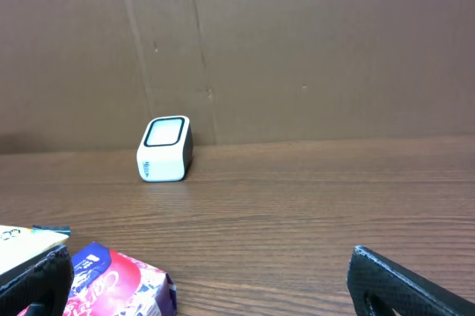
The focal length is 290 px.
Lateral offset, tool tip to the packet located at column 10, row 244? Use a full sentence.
Taken left-right from the claw, the packet located at column 10, row 244 is located 9 inches left.
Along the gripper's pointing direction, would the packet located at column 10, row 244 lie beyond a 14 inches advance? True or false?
False.
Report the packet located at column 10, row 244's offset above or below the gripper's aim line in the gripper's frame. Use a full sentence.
The up/down move of the end effector in its own frame that lines it up with the packet located at column 10, row 244 is 7 inches down.
